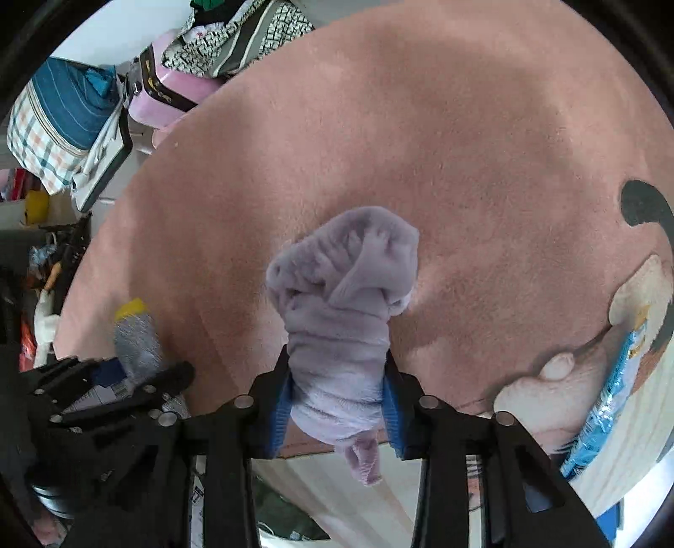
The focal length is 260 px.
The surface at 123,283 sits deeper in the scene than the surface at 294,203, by 4.3 centimeters.
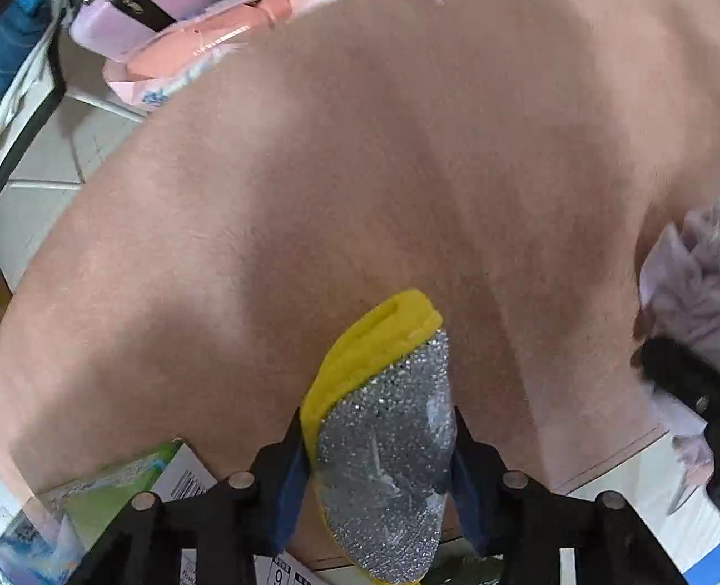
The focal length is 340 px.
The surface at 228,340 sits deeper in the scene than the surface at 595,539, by 6.8 centimeters.
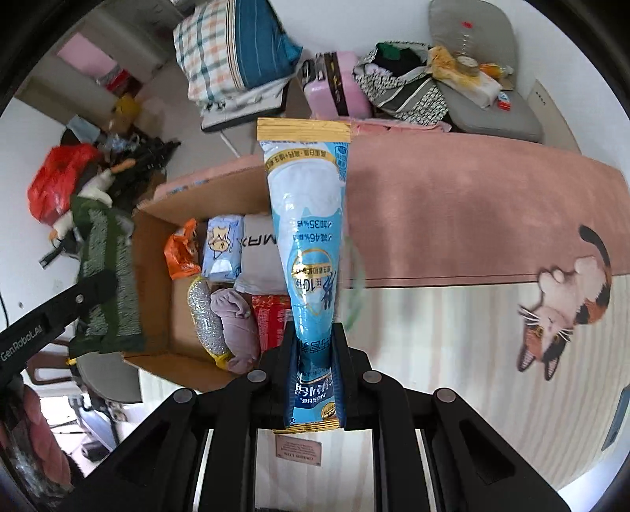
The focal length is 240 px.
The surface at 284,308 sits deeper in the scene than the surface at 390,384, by 21.0 centimeters.
